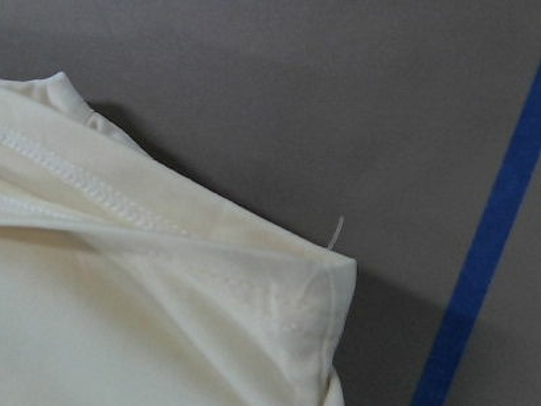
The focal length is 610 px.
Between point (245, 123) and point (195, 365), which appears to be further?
point (245, 123)

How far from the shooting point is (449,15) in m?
0.200

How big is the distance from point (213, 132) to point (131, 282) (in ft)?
0.199

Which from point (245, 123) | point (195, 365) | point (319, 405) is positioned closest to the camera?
point (319, 405)

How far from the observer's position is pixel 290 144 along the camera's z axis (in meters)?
0.217

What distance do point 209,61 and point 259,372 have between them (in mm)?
109

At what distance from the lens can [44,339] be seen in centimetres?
21.3

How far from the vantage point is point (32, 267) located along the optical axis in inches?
8.42

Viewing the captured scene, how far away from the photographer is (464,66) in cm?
20.1

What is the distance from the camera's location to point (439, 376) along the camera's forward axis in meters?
0.214

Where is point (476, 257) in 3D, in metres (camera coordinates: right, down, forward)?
(0.069, 0.018, 0.207)

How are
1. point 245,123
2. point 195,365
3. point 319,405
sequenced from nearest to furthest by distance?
1. point 319,405
2. point 195,365
3. point 245,123

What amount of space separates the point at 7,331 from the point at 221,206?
9.0cm

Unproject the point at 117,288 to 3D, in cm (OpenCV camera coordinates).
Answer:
(-5.2, 2.9, 20.9)

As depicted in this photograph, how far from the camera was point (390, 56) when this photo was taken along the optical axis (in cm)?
20.6

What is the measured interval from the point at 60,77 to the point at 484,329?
0.570ft

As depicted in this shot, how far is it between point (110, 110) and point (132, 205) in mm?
49

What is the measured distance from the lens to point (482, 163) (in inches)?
7.98

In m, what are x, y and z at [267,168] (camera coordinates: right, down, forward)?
(-0.001, -0.012, 0.220)

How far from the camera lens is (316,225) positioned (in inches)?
8.60

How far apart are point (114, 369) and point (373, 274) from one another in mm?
93

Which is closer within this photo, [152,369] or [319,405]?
[319,405]
